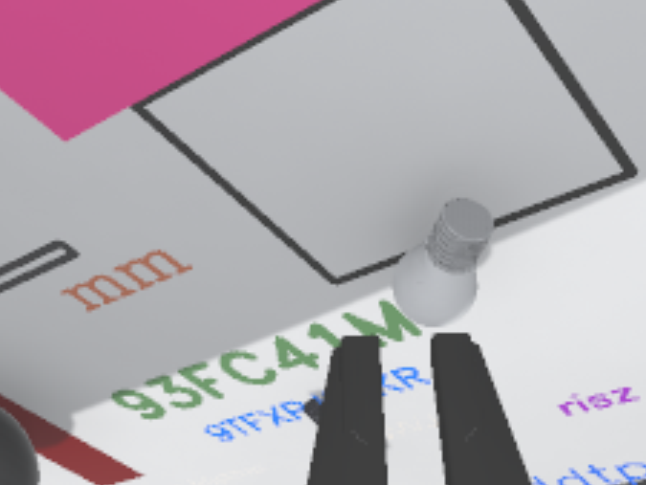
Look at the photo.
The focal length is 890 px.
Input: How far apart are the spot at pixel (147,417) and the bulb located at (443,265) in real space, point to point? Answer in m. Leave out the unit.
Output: 0.164
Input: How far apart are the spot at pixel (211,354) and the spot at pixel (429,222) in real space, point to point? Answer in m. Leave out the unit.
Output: 0.101
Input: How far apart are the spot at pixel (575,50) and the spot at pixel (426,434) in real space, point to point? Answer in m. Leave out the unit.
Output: 0.181
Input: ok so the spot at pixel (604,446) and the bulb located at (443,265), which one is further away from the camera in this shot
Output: spot at pixel (604,446)
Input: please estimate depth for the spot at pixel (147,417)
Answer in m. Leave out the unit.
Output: 0.342
